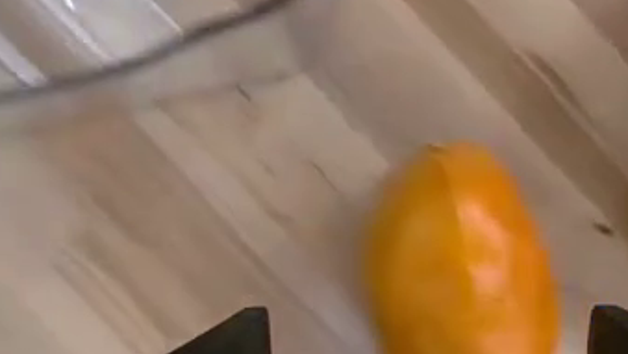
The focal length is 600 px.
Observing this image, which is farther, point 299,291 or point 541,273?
point 299,291

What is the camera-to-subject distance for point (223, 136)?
229mm

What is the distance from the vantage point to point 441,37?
0.721 feet

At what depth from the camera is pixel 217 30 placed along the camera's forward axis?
9.01 inches

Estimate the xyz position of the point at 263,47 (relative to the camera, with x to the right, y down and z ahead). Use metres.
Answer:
(-0.017, -0.046, 0.227)

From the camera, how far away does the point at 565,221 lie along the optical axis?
0.214 m

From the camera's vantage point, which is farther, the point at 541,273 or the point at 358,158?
the point at 358,158

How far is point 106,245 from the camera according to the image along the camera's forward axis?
0.764 feet

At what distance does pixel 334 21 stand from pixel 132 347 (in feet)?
0.470

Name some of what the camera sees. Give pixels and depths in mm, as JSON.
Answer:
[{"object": "orange oval toy fruit", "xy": [464, 286], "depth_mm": 160}]

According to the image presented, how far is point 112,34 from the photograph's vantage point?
233mm

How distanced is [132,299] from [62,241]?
3.4cm

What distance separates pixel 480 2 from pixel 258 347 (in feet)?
0.543

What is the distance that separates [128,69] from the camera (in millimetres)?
232

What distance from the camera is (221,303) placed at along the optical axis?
0.749 ft

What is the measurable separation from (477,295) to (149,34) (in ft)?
0.498

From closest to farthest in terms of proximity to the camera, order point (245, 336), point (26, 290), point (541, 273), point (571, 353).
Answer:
point (245, 336) < point (541, 273) < point (571, 353) < point (26, 290)

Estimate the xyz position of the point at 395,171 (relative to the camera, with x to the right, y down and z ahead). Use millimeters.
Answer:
(31, -2, 221)
